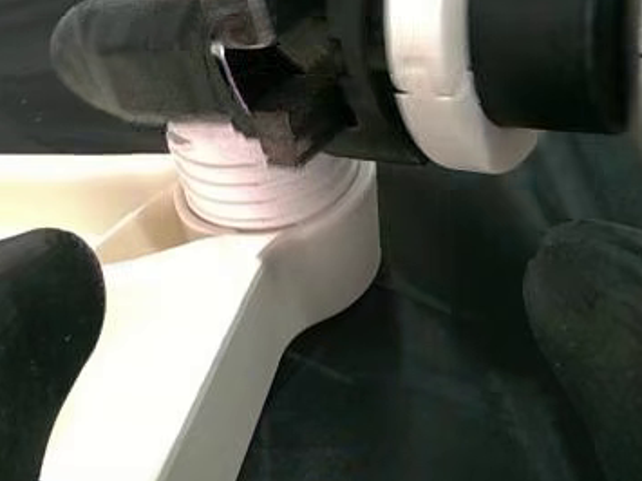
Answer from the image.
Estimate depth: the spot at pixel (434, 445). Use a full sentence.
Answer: The scene depth at the spot at pixel (434, 445) is 17.3 cm.
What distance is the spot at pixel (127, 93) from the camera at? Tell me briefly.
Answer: The spot at pixel (127, 93) sits 14.1 cm from the camera.
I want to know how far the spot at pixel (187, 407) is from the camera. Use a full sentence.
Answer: The distance from the camera to the spot at pixel (187, 407) is 14.8 cm.
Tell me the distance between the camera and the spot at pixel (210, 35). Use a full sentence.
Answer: The range from the camera to the spot at pixel (210, 35) is 11.9 cm.
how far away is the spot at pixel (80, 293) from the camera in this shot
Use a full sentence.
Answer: The spot at pixel (80, 293) has a depth from the camera of 9.2 cm.
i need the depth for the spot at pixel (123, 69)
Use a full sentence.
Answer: The distance between the lens and the spot at pixel (123, 69) is 13.7 cm.
